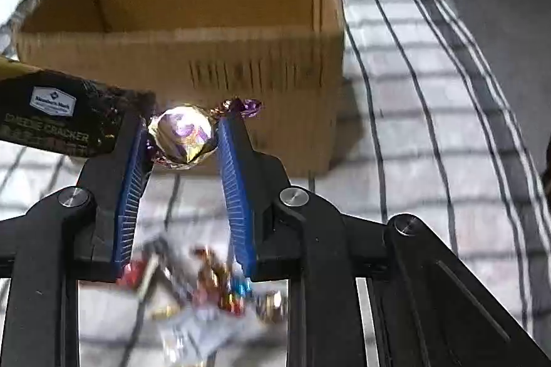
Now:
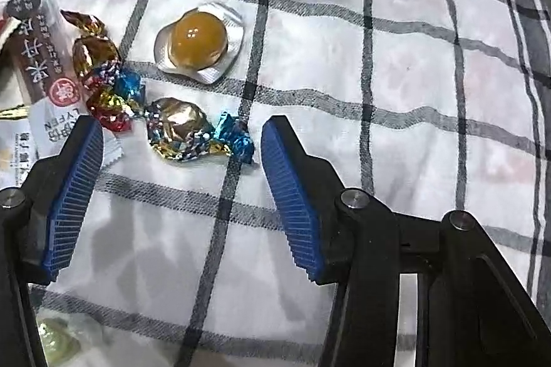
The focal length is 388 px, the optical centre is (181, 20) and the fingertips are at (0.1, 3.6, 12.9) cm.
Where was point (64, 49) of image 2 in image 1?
[193, 273]
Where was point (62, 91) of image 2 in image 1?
[200, 298]
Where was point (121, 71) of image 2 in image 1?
[234, 281]
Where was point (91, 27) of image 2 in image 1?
[206, 256]
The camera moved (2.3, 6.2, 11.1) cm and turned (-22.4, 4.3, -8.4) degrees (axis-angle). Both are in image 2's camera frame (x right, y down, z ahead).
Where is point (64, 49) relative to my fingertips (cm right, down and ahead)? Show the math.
In image 1: (193, 273)
Lens distortion: large, but it has little effect on this depth
With the camera's turn undone = (193, 273) rotated by (22.4, -4.3, 8.4) degrees = (142, 91)
Shift in x = 142 − 64 = 78 px
Pixels from centre = 142 − 181 = -39 px
Depth = (focal length × move right − pixels from centre × move ahead) ÷ shift = (388 × 2.3 − (-39) × 11.1) ÷ 78 = (892.4 − (-432.9)) ÷ 78 = 1325.3 ÷ 78 = 17.0 cm
Right of the camera ≈ -5.3 cm
Down from the camera ≈ 1.3 cm
From the fingertips = (right, down, depth) − fingertips = (-5.3, 1.3, 17.0) − (0.1, 3.6, 12.9) = (-5.4, -2.3, 4.1) cm
Between the fingers? no
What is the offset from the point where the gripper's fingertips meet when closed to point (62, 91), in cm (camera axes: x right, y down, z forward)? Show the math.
In image 1: (200, 298)
Lens distortion: large, but it has little effect on this depth
With the camera's turn undone = (200, 298) rotated by (22.4, -4.3, 8.4) degrees = (146, 110)
Shift in x = 146 − 62 = 84 px
Pixels from centre = 146 − 181 = -35 px
Depth = (focal length × move right − pixels from centre × move ahead) ÷ shift = (388 × 2.3 − (-35) × 11.1) ÷ 84 = (892.4 − (-388.5)) ÷ 84 = 1280.9 ÷ 84 = 15.2 cm
Right of the camera ≈ -4.9 cm
Down from the camera ≈ 2.9 cm
From the fingertips = (right, down, depth) − fingertips = (-4.9, 2.9, 15.2) − (0.1, 3.6, 12.9) = (-5.0, -0.7, 2.3) cm
Between the fingers? no
